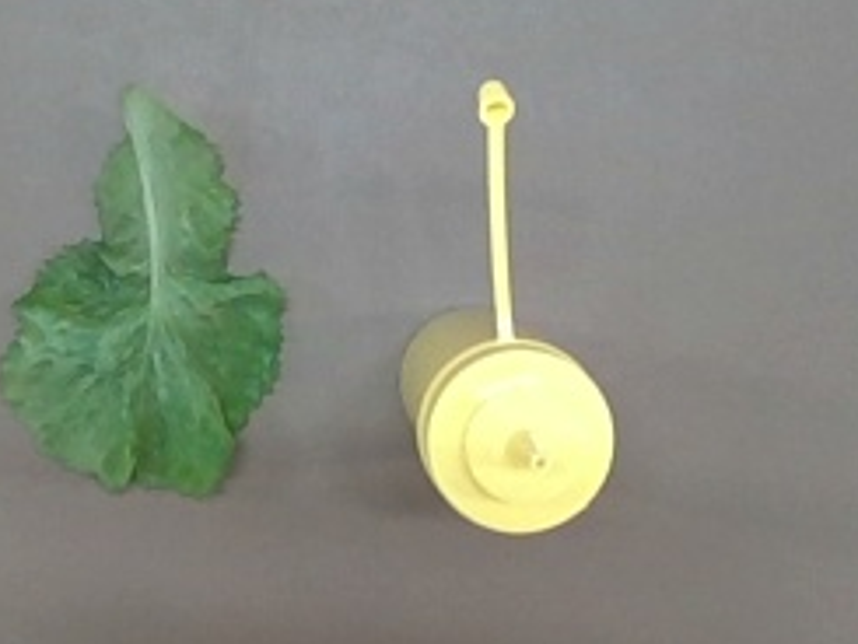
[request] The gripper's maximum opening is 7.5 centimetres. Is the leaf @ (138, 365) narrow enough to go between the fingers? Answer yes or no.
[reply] No
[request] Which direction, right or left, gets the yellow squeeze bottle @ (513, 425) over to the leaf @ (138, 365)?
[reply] Left
